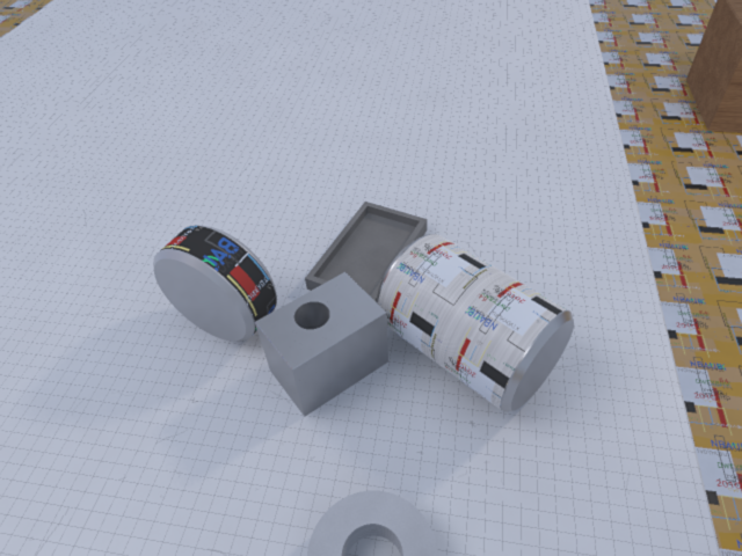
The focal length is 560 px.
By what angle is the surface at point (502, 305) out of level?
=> 8 deg
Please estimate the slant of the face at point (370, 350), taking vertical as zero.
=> 0 deg
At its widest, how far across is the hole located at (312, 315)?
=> 0.023 metres
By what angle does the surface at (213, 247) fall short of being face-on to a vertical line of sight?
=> 15 deg
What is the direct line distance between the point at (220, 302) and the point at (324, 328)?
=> 0.074 metres
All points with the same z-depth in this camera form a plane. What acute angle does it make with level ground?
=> 43 deg
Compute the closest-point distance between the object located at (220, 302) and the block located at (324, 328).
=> 0.013 metres
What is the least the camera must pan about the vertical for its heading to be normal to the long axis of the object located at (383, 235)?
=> 63 deg
